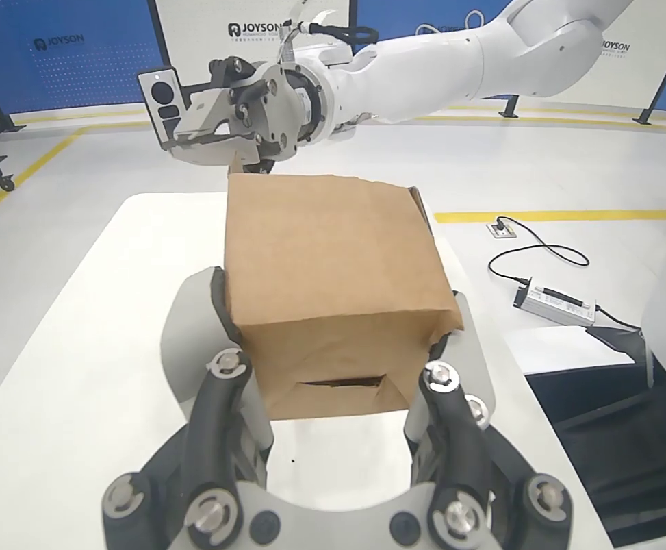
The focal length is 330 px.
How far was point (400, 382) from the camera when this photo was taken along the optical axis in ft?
0.418

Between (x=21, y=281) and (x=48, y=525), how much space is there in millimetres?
1561

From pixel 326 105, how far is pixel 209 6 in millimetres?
2779

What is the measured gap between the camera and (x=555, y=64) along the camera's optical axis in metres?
0.354

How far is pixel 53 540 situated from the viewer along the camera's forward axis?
0.771 ft

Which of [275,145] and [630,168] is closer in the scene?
[275,145]

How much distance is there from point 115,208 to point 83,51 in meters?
1.643

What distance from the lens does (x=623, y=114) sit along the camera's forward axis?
3.047m

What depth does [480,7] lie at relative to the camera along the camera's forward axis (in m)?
2.411

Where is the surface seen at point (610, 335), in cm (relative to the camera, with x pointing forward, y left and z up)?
(73.0, -65.9, -14.2)

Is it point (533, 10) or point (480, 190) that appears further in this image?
point (480, 190)

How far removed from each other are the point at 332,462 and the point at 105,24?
10.770ft

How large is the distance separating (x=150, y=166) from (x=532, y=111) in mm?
3275

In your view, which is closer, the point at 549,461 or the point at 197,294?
the point at 197,294

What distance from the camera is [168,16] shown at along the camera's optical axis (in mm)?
2340

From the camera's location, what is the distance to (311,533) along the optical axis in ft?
0.181

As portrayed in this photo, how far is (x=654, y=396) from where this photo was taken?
0.571 m

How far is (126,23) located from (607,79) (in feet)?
13.089

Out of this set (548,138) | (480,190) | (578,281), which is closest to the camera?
(578,281)

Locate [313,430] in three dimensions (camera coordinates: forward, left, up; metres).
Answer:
(0.317, 0.020, -0.155)

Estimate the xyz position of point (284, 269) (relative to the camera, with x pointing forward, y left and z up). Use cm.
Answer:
(11.3, 1.7, 0.2)

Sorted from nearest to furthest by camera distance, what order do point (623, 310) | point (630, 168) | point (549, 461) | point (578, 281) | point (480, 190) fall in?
point (549, 461)
point (623, 310)
point (578, 281)
point (480, 190)
point (630, 168)

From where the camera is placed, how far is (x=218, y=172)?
2.080 metres
